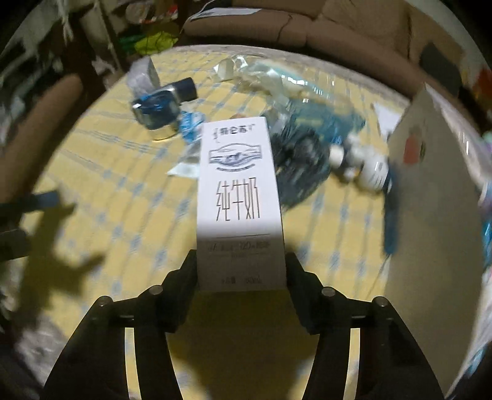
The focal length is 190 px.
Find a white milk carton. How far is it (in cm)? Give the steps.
Position in the image: (238, 197)
Edges: (196, 206), (279, 203)
Size in the image = sqrt((279 - 196)^2 + (206 - 203)^2) = 83 px
Actual size ≈ 5.2 cm
Distance from the camera = focal length * actual size / size in the image = 190 * 5.2 / 83 = 11.9 cm
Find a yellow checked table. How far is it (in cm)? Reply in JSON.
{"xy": [101, 197], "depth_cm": 17.0}
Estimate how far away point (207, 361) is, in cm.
11.0
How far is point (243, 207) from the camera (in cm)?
11.6
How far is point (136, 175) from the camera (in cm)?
17.9
